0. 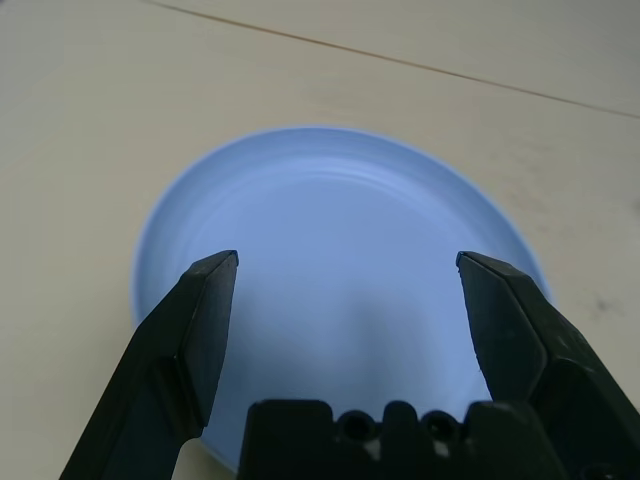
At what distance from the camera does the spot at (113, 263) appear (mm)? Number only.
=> 201
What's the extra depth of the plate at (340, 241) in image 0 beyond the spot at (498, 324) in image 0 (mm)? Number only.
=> 126
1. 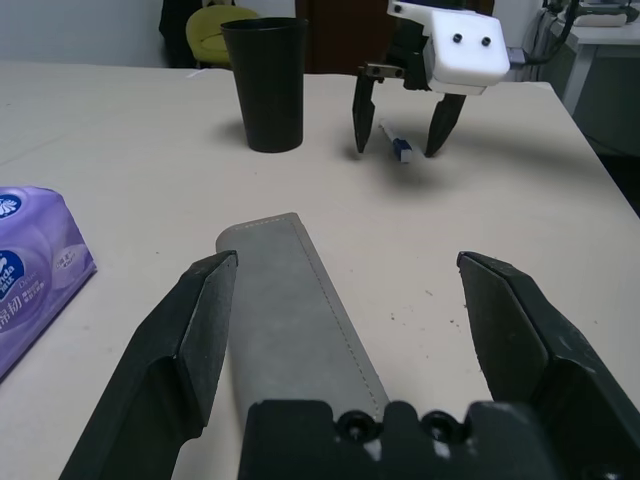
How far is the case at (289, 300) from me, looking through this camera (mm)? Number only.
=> 212
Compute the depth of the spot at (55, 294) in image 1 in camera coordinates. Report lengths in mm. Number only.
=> 241
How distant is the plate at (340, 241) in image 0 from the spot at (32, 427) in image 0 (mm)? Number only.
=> 161
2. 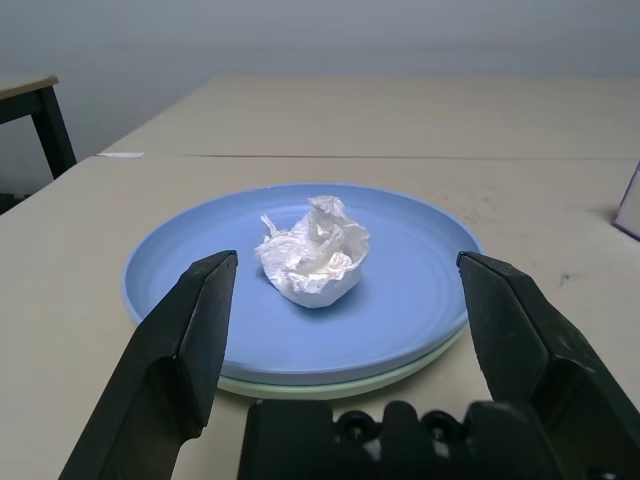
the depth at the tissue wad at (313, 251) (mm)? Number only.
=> 206
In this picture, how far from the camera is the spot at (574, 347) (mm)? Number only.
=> 84
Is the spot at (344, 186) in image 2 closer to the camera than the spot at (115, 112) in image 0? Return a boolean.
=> False
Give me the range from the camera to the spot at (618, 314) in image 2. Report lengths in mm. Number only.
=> 225
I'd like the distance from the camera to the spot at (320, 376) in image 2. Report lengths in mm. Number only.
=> 154
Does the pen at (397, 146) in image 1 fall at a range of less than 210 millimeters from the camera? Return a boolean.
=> False
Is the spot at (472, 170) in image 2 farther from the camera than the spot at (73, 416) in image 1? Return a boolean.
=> True
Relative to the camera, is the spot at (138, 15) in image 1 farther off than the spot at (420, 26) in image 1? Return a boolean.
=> True
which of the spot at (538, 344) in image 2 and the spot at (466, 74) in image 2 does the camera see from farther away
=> spot at (466, 74) in image 2
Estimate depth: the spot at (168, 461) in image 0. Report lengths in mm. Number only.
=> 80
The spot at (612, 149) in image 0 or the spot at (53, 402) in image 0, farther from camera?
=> spot at (612, 149) in image 0
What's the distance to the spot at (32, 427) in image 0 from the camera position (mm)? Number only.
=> 153
